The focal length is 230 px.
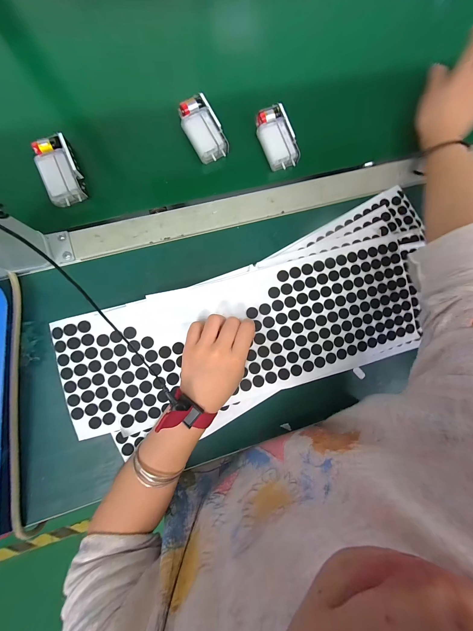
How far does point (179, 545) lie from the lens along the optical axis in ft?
0.758

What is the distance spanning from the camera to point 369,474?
18.7 centimetres

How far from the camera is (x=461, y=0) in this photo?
434 mm

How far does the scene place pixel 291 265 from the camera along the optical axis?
296 millimetres

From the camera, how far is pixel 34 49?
0.445 meters

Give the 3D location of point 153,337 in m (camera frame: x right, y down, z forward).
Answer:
(-0.101, 0.027, 0.282)

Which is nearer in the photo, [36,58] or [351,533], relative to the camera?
[351,533]

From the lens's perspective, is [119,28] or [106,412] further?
[119,28]

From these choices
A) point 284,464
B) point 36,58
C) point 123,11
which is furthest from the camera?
point 123,11

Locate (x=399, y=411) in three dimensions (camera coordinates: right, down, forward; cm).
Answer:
(15.3, 9.0, 21.8)

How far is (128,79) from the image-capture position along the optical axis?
1.886 ft

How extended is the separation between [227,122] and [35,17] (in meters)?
0.454

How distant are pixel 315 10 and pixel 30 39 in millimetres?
579

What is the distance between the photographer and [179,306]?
28.6 cm

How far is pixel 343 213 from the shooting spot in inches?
13.36

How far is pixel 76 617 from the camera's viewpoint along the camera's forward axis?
202 mm

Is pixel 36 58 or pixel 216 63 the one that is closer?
pixel 36 58

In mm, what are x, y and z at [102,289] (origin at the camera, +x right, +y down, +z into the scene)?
(-172, -33, 297)

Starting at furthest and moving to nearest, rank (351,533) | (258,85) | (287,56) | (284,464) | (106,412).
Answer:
(258,85)
(287,56)
(106,412)
(284,464)
(351,533)

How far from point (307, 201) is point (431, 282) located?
0.633 ft

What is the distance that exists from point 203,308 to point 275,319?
0.092 meters

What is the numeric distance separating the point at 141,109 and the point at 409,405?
867 millimetres

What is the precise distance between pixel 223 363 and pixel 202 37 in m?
0.801
